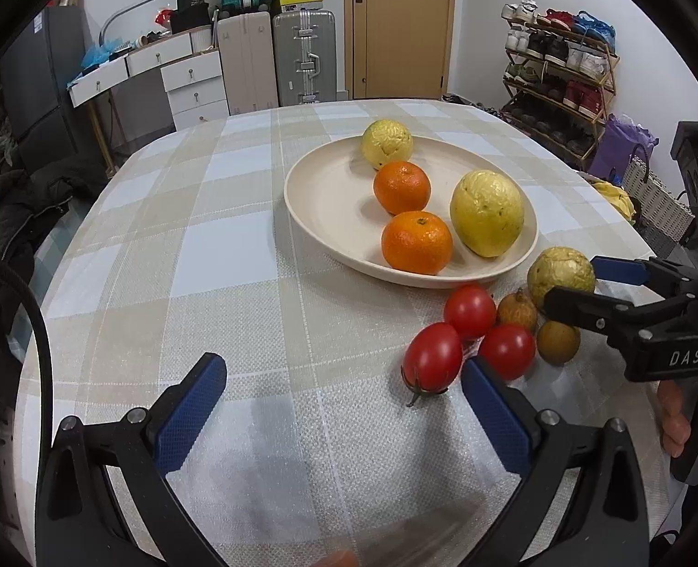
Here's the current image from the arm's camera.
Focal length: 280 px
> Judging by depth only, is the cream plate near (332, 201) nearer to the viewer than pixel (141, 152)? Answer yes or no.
Yes.
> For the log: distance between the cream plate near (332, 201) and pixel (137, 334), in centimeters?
19.6
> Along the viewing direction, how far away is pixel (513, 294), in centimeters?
15.9
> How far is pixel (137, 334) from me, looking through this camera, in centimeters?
15.9
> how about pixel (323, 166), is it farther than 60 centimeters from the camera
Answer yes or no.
No.
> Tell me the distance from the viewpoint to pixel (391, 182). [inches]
8.0
